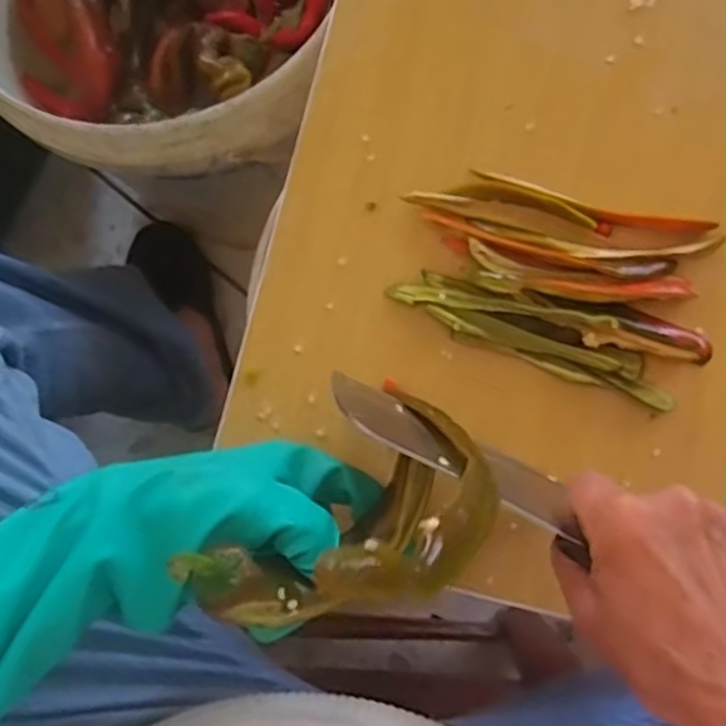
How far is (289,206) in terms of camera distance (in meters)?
0.444

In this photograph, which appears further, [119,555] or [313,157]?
[313,157]

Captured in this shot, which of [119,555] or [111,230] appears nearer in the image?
[119,555]

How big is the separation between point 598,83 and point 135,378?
0.437 m

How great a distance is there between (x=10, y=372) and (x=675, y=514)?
365 millimetres

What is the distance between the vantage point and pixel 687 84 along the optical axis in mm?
430

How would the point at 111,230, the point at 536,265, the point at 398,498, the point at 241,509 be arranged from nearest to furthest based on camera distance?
the point at 241,509
the point at 398,498
the point at 536,265
the point at 111,230

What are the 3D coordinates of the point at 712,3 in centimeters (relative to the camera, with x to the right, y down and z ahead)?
(21.7, -22.3, 42.9)

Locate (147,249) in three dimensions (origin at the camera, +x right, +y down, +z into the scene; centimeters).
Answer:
(-23.4, -12.5, 80.4)

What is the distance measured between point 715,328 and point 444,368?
16.0 cm

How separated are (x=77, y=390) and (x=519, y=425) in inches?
13.64

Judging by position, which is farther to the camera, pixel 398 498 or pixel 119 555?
pixel 398 498

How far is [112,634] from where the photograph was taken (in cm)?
40.9

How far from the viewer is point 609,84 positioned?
437 millimetres

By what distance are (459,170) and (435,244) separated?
50mm

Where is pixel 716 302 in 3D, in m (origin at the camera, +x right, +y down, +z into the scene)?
(0.207, -0.036, 0.416)

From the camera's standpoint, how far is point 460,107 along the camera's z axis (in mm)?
446

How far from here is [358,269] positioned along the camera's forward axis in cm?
44.0

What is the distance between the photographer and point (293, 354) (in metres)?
0.434

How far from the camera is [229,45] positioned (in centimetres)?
54.2

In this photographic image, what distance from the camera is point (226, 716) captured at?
0.355m

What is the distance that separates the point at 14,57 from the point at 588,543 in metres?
0.568

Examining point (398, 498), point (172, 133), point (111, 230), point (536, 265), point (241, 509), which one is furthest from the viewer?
point (111, 230)
